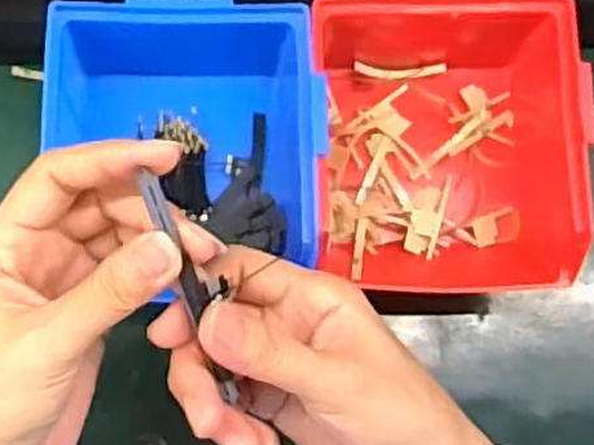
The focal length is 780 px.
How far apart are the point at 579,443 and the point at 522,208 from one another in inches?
4.79

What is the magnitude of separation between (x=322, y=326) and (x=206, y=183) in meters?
0.140

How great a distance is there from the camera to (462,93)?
43.3 cm

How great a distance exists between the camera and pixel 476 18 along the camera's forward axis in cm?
44.4

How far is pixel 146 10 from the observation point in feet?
1.181

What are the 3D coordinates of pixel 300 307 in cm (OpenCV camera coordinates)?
(0.1, 3.2, 28.8)

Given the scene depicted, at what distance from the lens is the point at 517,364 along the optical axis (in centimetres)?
41.0

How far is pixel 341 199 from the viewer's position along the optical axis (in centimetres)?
41.0

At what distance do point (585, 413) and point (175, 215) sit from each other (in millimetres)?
262

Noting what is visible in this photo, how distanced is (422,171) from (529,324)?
0.314 feet

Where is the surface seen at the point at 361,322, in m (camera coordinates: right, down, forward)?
(0.023, 0.037, 0.287)

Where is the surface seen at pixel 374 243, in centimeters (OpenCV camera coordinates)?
(3.8, 1.1, 40.3)

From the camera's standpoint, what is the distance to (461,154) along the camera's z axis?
0.425m

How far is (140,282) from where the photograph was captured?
0.250 m

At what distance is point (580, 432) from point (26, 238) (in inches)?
11.70

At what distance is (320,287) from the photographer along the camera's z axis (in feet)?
0.953

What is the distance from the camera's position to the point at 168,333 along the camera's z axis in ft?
0.870

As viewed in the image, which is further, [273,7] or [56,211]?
[273,7]

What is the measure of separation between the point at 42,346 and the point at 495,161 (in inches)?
10.69
